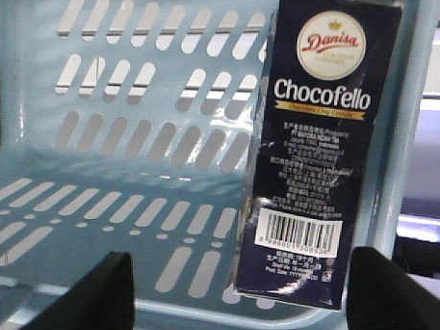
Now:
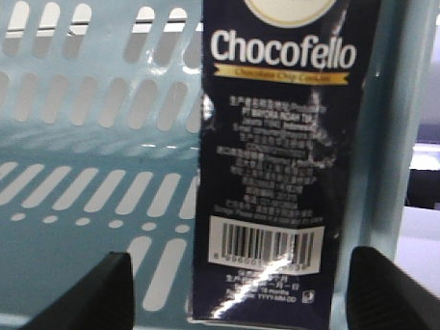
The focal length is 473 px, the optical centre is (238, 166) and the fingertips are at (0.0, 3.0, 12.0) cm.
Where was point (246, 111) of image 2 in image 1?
[294, 132]
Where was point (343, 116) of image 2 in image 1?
[360, 140]
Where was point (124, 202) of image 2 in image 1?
[167, 221]
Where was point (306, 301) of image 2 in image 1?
[325, 280]
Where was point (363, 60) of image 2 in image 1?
[374, 105]
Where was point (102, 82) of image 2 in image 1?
[155, 125]
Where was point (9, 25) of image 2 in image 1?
[86, 75]
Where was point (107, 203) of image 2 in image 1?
[153, 221]
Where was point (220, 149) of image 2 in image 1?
[272, 159]
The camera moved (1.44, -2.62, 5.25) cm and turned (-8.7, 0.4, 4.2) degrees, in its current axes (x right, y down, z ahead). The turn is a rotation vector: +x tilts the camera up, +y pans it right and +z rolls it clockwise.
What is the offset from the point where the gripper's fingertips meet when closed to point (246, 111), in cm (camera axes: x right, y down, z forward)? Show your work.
Match in image 1: (294, 132)
Lens distortion: small
Corrected for the turn = (294, 132) rotated by (8.7, -0.4, -4.2) degrees = (287, 55)
Disparity in y = 55 - 111 = -56 px
Pixels from centre = 55 - 166 = -111 px
Depth = (focal length * move down - pixels from centre * move ahead) / disparity = (473 * (-2.62) - (-111) * 5.25) / (-56) = (-1239.26 - (-582.75)) / (-56) = -656.51 / (-56) = 11.7 cm
Right of the camera = (x - centre x) * depth / focal length = (246 - 238) * 11.7 / 473 = 0.2 cm
Down from the camera = (y - centre y) * depth / focal length = (111 - 166) * 11.7 / 473 = -1.4 cm
Offset = (right, down, depth) - fingertips = (0.2, -1.4, 11.7) - (0.0, 3.0, 12.0) = (0.2, -4.4, -0.3) cm
Would closing now pinch that exact spot? no
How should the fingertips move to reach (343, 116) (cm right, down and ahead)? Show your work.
Match in image 1: (360, 140)
Lens distortion: small
Corrected for the turn = (360, 140) rotated by (8.7, -0.4, -4.2) degrees = (354, 58)
Disparity in y = 58 - 116 = -58 px
Pixels from centre = 58 - 166 = -108 px
Depth = (focal length * move down - pixels from centre * move ahead) / disparity = (473 * (-2.62) - (-108) * 5.25) / (-58) = (-1239.26 - (-567)) / (-58) = -672.26 / (-58) = 11.6 cm
Right of the camera = (x - centre x) * depth / focal length = (343 - 238) * 11.6 / 473 = 2.6 cm
Down from the camera = (y - centre y) * depth / focal length = (116 - 166) * 11.6 / 473 = -1.2 cm
Offset = (right, down, depth) - fingertips = (2.6, -1.2, 11.6) - (0.0, 3.0, 12.0) = (2.6, -4.2, -0.4) cm
Would closing now pinch that exact spot? no
